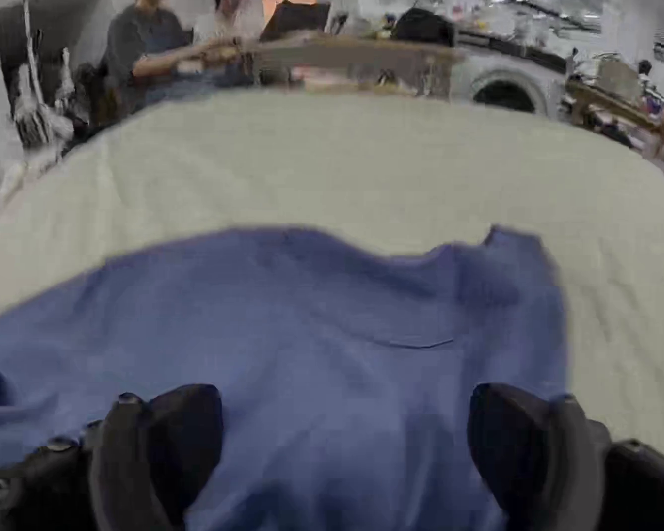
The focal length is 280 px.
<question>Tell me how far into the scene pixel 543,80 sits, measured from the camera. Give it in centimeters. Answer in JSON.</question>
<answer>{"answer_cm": 83.7}</answer>
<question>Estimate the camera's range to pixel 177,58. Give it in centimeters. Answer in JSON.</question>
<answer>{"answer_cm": 87.4}</answer>
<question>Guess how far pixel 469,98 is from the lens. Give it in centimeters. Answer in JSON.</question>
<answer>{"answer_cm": 101.3}</answer>
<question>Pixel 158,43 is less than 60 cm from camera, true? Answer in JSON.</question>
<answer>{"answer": false}</answer>
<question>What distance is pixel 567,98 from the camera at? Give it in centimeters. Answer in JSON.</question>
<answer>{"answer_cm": 84.4}</answer>
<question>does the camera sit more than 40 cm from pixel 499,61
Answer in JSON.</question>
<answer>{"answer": true}</answer>
